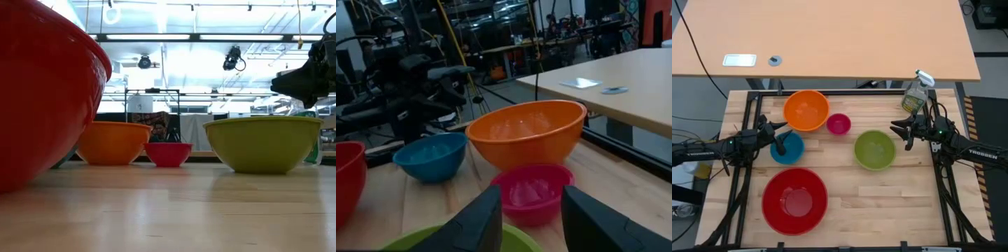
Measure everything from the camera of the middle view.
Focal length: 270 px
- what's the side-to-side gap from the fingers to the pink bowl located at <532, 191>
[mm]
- Right: 30mm.
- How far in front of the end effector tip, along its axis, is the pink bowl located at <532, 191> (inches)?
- 10.4in.
